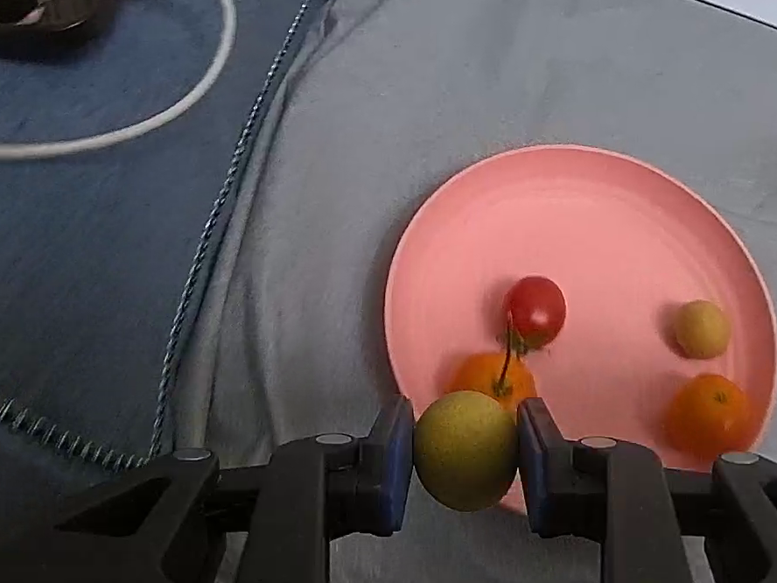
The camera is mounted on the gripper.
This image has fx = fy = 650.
Suppose the pink plate at x=628, y=243 gets nudged to the right in the picture; would it end up more centred?
no

The cherry tomato at x=536, y=311 would vanish from the frame earliest under a pan in which direction, left or right?
left

